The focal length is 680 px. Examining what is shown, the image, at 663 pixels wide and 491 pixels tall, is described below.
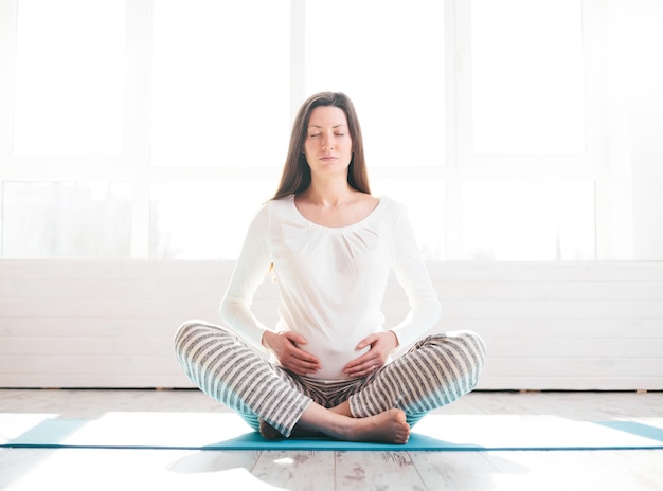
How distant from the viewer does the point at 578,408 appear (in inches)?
91.4

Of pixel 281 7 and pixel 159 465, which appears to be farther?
pixel 281 7

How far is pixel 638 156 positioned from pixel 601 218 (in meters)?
0.38

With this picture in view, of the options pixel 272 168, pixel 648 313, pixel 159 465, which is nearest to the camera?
pixel 159 465

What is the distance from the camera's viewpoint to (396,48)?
11.7ft

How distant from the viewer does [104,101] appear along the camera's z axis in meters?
3.59

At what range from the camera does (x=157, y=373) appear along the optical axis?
2.92m

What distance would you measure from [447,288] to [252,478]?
190 cm

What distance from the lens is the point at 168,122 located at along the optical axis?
11.7ft

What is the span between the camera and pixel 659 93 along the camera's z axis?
330cm

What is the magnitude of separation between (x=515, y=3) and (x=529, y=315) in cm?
172

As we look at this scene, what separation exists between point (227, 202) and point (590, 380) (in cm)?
194

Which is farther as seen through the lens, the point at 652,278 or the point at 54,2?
the point at 54,2

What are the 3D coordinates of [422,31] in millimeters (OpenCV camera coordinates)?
(477, -1130, 3592)

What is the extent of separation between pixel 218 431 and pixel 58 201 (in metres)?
2.23

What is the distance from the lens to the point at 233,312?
180cm

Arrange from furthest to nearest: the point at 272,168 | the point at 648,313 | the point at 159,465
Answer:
1. the point at 272,168
2. the point at 648,313
3. the point at 159,465

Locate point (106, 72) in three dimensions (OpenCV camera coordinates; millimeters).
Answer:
(-1187, -914, 3596)

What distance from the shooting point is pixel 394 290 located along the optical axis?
2.97 meters

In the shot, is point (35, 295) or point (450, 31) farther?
point (450, 31)

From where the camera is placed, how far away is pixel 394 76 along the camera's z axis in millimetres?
3562

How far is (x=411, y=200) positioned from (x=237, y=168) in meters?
0.91

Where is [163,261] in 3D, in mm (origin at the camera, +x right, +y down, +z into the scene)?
(-734, 72, 2979)
